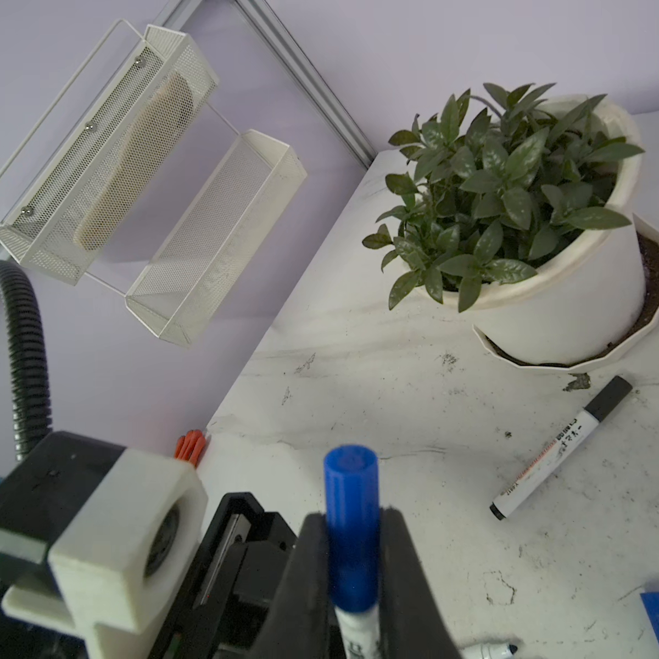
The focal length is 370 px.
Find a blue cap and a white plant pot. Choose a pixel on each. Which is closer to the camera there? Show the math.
Blue cap: pixel (351, 463), depth ~ 8.3 cm
White plant pot: pixel (552, 319), depth ~ 25.6 cm
Depths: 8.3 < 25.6
Closer to the camera: blue cap
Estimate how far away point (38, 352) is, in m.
0.123
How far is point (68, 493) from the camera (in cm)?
9.3
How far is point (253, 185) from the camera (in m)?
0.637
